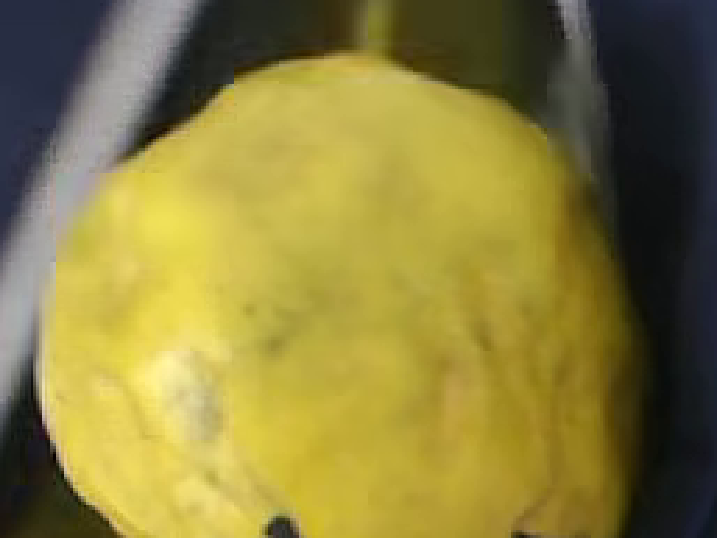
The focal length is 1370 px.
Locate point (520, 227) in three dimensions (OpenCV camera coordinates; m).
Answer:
(0.015, -0.004, 0.124)

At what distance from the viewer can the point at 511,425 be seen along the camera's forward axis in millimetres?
117

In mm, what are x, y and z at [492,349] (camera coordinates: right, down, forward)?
(12, 7, 118)

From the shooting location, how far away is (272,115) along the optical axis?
0.13 meters

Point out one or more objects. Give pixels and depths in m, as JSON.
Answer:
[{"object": "pear", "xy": [344, 355], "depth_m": 0.114}]

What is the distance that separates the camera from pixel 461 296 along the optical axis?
11.8cm

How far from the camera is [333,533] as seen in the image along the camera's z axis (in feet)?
0.36

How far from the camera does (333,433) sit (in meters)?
0.11

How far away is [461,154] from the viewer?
125 mm

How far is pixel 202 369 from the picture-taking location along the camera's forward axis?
4.52 inches

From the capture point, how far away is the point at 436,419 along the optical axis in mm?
114
